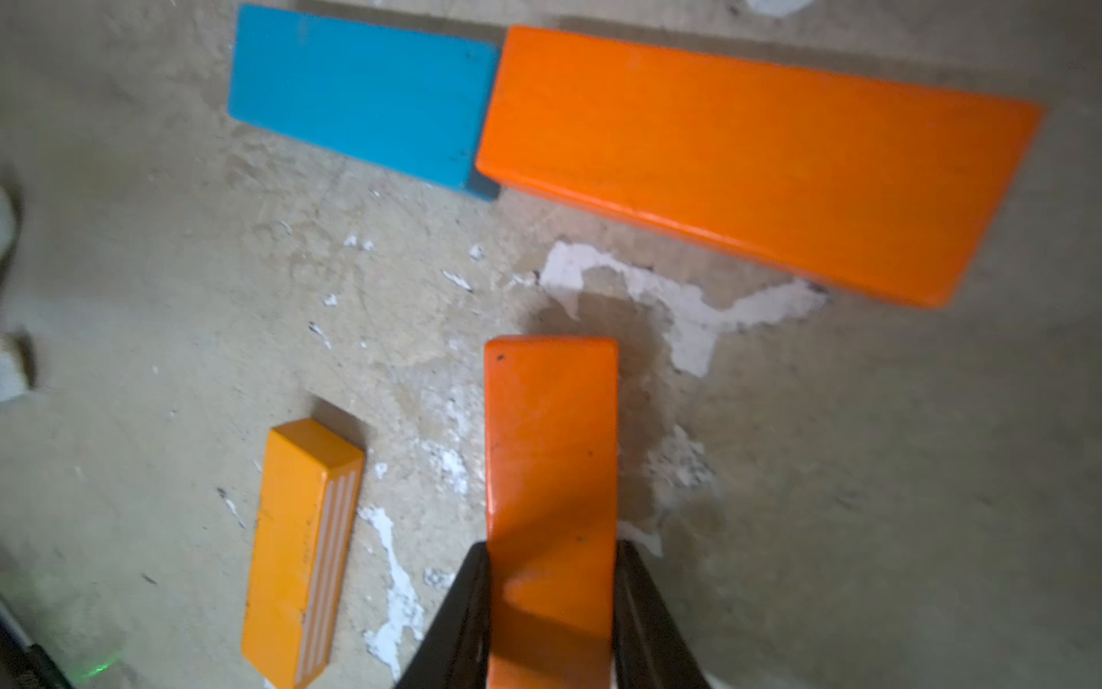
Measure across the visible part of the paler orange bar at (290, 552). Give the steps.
Real size ≈ 3.1 cm
Endpoints: (253, 546), (345, 562)
Size in pixels = sqrt((345 - 253)^2 + (562 - 546)^2) = 93 px
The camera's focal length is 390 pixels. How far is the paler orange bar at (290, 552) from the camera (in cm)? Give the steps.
Depth = focal length * real size / size in pixels = 390 * 3.1 / 93 = 13.0 cm
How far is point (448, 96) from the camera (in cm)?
8.8
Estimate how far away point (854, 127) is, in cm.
6.1
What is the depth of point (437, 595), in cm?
12.1
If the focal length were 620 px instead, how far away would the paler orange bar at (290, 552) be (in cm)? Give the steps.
Depth = focal length * real size / size in pixels = 620 * 3.1 / 93 = 20.7 cm
